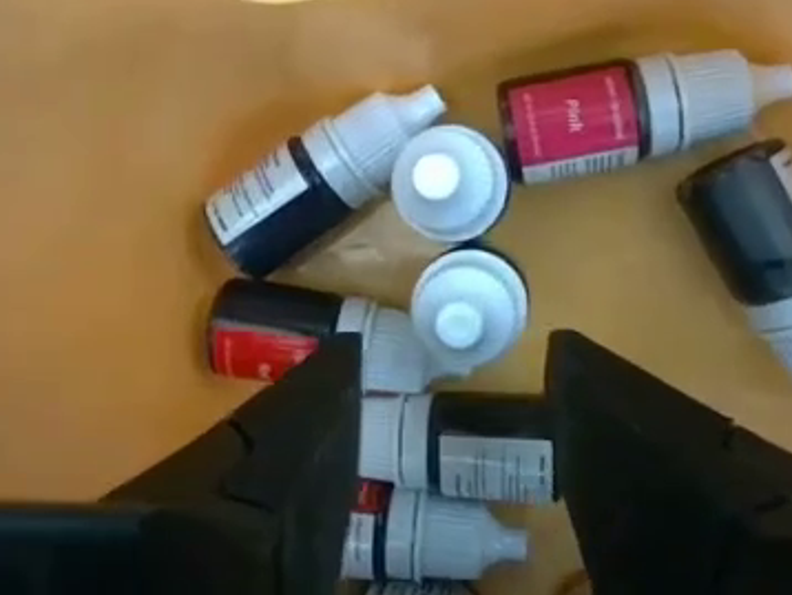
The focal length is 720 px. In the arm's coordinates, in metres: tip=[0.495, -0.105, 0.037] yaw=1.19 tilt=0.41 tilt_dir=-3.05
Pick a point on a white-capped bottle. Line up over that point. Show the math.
White-capped bottle: pixel (447, 450)
Spot straight below the gripper: (453, 366)
Offset right in the image ≈ -0.002 m
Offset up in the image ≈ -0.016 m
Image right, in the arm's axes = (cos(yaw), sin(yaw)) = (cos(1.19), sin(1.19)) = (0.372, 0.928)
Image up, in the arm's axes = (-sin(yaw), cos(yaw)) = (-0.928, 0.372)
Move = offset right · image right + offset up · image up = -0.002 · (0.372, 0.928) + (-0.016) · (-0.928, 0.372) = (0.014, -0.008) m
Target = tip + move = (0.495, -0.105) + (0.014, -0.008) = (0.509, -0.113) m
Length of the move = √(0.014² + (-0.008)²) = 0.016 m
Lined up already (within 0.02 m)? 0.016 < 0.02, so yes
